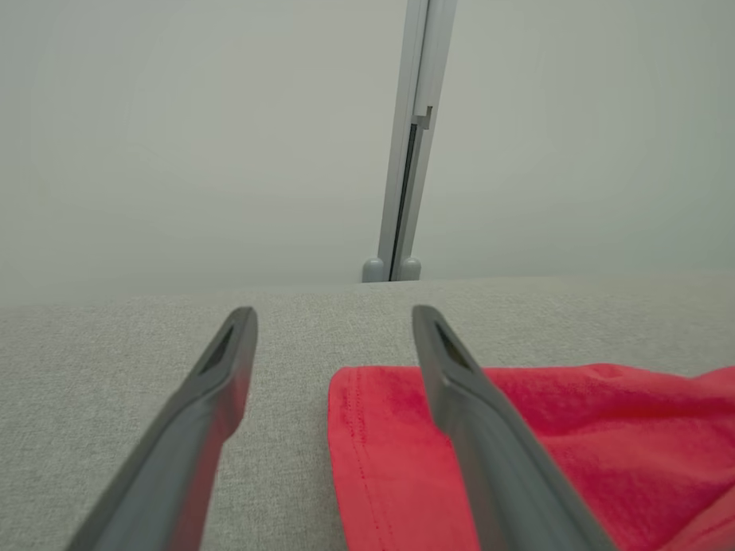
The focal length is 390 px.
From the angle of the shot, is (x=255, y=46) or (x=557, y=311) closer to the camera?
(x=557, y=311)

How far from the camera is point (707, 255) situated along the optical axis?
0.934m

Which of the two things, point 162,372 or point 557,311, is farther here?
point 557,311

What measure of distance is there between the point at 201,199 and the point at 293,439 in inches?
20.13

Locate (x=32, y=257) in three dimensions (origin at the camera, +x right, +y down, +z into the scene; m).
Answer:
(-0.546, -0.030, 0.590)

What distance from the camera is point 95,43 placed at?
19.23 inches

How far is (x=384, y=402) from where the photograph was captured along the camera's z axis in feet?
0.744

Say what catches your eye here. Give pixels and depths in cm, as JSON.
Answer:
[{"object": "grey post", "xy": [404, 144], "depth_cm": 65.9}]

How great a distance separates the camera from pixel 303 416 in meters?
0.227

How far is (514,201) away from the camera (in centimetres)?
74.9

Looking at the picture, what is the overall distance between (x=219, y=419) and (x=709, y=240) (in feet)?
3.841

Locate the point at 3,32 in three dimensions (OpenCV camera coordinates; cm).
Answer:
(-46.3, -31.2, 45.4)

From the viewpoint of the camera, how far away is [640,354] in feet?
1.025

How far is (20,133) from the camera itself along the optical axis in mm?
510

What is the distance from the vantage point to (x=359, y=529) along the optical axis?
0.517 feet

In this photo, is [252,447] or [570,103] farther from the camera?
[570,103]

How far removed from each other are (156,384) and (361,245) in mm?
517

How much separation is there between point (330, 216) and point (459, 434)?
2.062 ft
